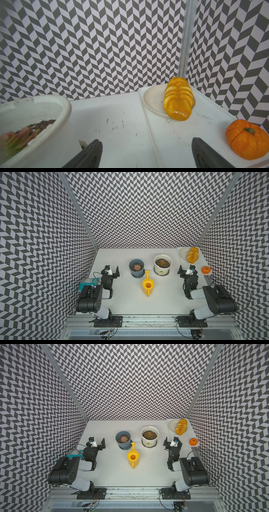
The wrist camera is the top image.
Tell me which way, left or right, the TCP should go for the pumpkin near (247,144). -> right
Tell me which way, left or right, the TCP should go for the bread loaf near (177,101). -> right
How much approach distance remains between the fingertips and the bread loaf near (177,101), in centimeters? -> approximately 17.3 cm
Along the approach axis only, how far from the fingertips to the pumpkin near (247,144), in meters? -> approximately 0.065 m
